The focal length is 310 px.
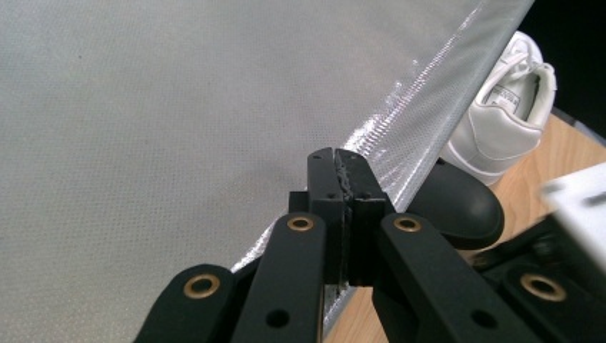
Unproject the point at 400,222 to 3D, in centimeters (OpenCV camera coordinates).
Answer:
(2.3, 1.2, 7.4)

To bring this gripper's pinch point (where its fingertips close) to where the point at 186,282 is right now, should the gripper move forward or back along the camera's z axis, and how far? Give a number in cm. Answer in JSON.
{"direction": "back", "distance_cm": 5.3}

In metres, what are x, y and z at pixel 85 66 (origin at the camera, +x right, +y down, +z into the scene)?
(-0.082, -0.040, 0.115)

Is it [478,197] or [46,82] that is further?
[478,197]

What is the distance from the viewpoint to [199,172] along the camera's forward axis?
11.1 centimetres

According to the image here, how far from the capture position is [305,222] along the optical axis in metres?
0.075

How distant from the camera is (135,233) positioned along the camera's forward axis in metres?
0.097

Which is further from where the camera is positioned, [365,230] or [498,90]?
[498,90]

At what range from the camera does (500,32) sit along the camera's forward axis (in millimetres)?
164

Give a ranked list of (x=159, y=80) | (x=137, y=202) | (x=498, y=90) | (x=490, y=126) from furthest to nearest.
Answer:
(x=498, y=90) → (x=490, y=126) → (x=159, y=80) → (x=137, y=202)

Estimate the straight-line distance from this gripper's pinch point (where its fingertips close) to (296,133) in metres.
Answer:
0.030

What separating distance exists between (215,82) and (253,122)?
0.024 meters

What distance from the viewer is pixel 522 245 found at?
7.31 inches

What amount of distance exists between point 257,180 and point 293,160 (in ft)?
0.058

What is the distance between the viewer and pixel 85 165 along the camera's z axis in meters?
0.100

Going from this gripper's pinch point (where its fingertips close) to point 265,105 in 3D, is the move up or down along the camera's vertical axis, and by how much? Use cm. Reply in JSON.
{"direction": "up", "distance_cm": 3.1}

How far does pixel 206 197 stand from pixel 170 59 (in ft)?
0.210

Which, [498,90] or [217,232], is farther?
[498,90]

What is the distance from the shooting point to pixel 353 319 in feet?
0.898

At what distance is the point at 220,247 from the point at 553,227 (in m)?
0.166

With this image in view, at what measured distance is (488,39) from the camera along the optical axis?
16.2 centimetres

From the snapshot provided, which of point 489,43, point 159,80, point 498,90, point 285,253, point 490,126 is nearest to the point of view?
point 285,253

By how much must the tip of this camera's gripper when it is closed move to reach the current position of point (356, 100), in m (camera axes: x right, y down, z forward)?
(0.016, -0.036, 0.037)

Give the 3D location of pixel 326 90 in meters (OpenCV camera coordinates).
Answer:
(0.011, -0.039, 0.148)

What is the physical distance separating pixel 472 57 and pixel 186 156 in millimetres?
143

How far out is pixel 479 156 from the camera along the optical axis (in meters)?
0.312

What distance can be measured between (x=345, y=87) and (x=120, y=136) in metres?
0.099
